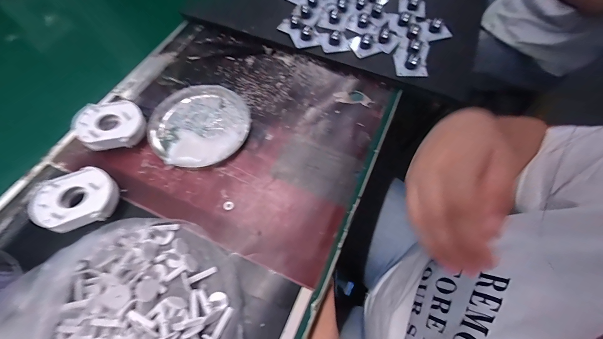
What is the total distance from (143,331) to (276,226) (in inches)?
6.12

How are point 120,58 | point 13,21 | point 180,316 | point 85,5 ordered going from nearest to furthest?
point 180,316 → point 13,21 → point 85,5 → point 120,58

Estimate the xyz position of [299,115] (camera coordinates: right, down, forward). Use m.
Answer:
(-0.004, -0.078, 0.368)

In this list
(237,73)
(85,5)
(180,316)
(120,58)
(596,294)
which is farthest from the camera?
(120,58)

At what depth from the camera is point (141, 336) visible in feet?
0.768

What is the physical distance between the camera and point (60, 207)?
0.268m

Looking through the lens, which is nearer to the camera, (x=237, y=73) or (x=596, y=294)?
(x=596, y=294)

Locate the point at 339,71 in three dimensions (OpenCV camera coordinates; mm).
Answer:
(60, -155, 403)

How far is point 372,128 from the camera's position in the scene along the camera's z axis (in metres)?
0.359

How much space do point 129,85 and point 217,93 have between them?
13.5 centimetres

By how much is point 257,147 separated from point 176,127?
0.117 metres

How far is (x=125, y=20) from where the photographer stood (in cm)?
76.8

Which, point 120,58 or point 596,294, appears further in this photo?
point 120,58

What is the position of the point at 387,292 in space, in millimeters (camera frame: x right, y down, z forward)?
(123, 175, 365)

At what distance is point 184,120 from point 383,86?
29.7 cm

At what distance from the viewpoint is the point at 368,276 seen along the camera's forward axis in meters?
0.469

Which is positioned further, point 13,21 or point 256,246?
point 13,21

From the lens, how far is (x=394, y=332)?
299mm

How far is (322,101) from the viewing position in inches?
14.81

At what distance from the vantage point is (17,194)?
312 millimetres

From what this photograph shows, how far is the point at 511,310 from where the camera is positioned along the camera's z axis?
19.2 cm

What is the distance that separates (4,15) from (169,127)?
54.6 centimetres

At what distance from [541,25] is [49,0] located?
1.232m
